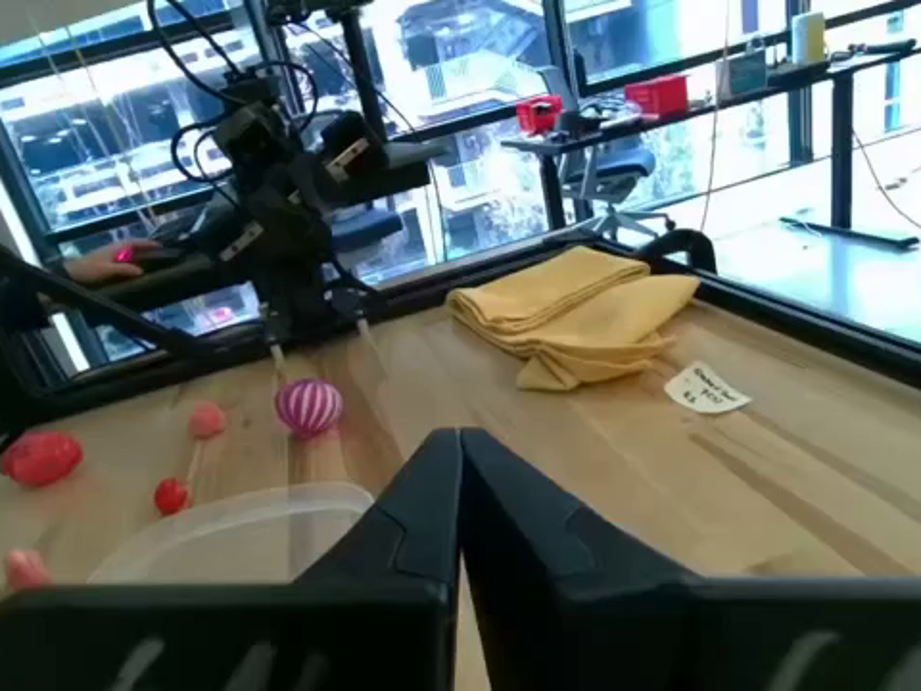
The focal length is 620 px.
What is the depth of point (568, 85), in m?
3.438
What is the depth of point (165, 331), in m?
0.743
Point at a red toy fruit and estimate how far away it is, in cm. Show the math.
Pixel: (41, 457)
Edges: (0, 459), (79, 459)
Size in pixels = 79 - 0 = 79 px
True size ≈ 6.8 cm
Distance from the camera = focal length * true size / size in pixels = 620 * 6.8 / 79 = 53.4 cm
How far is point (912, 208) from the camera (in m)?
3.519
